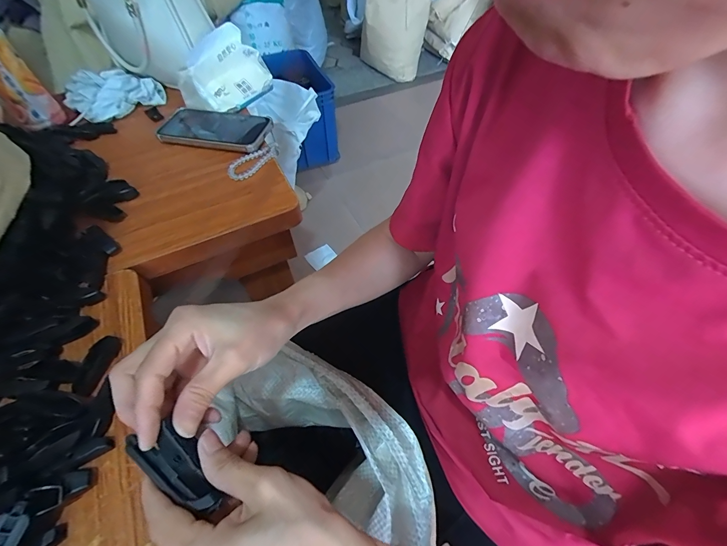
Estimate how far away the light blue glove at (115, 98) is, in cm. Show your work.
Edges: (64, 98), (166, 95)
Actual span ≈ 18.3 cm
Span in pixels = √((166 − 64)² + (98 − 95)²) = 102 px
Focal length ≈ 330 px
Distance from the camera = focal length × actual span / span in pixels = 330 × 18.3 / 102 = 59.2 cm
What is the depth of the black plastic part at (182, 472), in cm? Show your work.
Edges: (133, 434), (207, 516)
Actual span ≈ 6.6 cm
Span in pixels = √((207 − 133)² + (516 − 434)²) = 110 px
Distance from the camera = focal length × actual span / span in pixels = 330 × 6.6 / 110 = 19.8 cm
